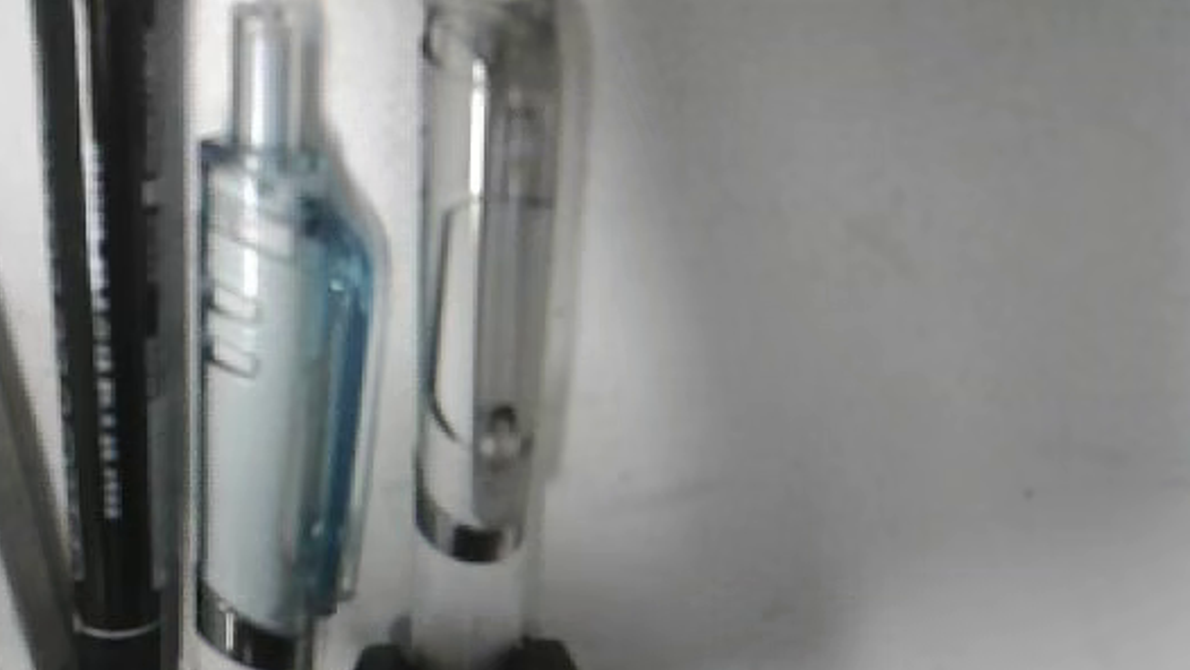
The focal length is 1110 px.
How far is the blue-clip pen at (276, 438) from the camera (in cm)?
10.1
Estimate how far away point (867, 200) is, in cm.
9.8
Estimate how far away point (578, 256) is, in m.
0.100
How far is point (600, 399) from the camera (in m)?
0.106
